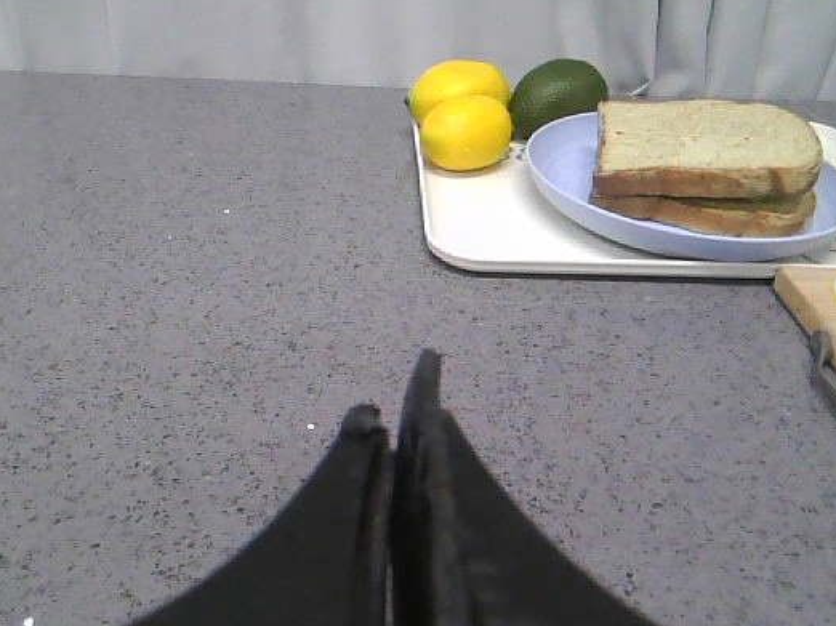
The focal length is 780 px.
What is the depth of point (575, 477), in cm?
34.4
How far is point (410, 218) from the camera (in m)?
0.546
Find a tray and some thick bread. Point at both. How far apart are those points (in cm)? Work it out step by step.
Tray: at (490, 223), depth: about 54.1 cm
Thick bread: at (700, 148), depth: about 52.6 cm
Difference in the image plane: about 14.6 cm
Depth difference = 54.1 - 52.6 = 1.5 cm
Total distance = sqrt(difference in the image plane^2 + depth difference^2) = sqrt(14.6^2 + 1.5^2) = 14.7 cm
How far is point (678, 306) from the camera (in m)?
0.467
